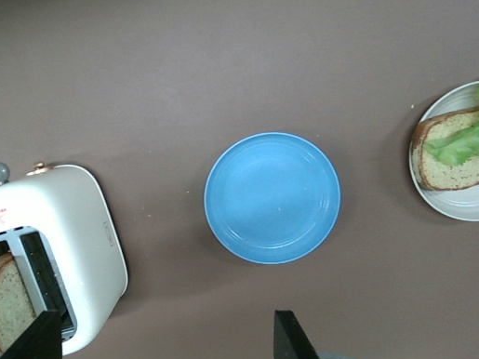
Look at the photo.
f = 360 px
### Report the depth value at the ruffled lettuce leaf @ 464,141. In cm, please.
Estimated at 48.2 cm.

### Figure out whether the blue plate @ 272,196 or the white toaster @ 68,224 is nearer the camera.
Closer: the white toaster

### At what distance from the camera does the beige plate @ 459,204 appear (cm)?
52.7 cm from the camera.

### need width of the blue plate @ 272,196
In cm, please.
Around 19.9 cm, I'd say.

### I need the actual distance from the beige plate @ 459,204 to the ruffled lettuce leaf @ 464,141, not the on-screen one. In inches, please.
My estimate is 4.0 in.

